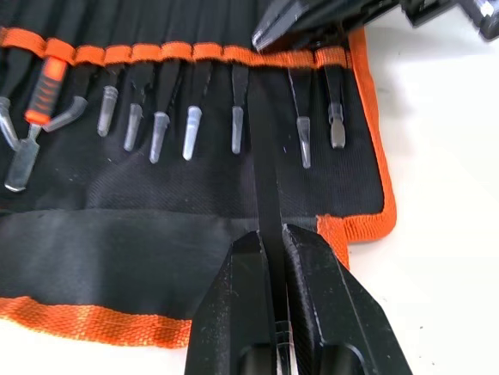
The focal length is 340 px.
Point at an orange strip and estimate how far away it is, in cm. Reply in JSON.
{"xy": [92, 322], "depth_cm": 11.0}
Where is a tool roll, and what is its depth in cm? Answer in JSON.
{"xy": [107, 253], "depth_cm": 12.2}
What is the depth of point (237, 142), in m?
0.15
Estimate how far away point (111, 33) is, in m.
0.18
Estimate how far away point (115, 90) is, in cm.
16.2
